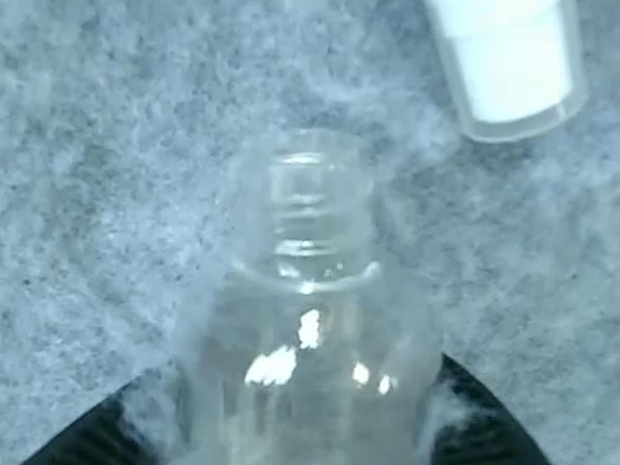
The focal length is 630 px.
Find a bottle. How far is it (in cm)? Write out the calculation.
Pixel: (310, 360)
Edge pixels: (185, 375), (436, 375)
Size in pixels = 436 - 185 = 251 px
Real size ≈ 4.6 cm
Depth = focal length × real size / size in pixels = 630 × 4.6 / 251 = 11.5 cm
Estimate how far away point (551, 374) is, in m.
0.130
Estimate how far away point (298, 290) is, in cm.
11.1
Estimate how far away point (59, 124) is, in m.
0.103
